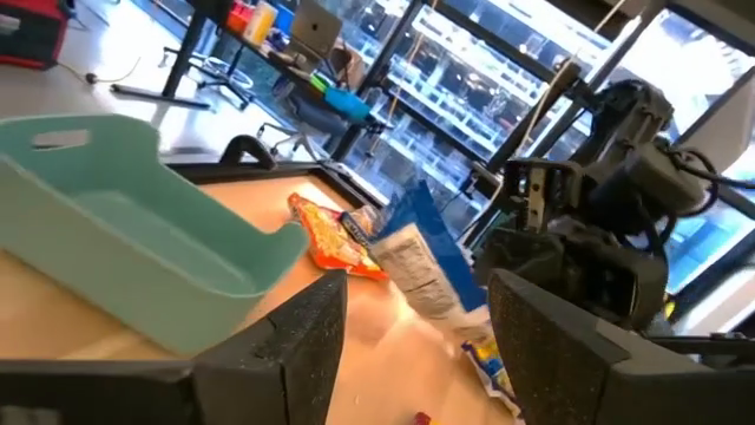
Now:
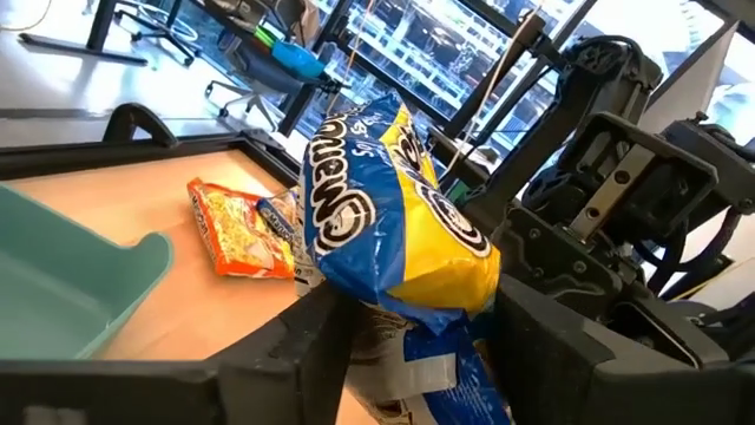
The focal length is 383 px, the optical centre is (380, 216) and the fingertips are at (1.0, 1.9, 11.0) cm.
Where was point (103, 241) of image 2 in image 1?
[251, 226]
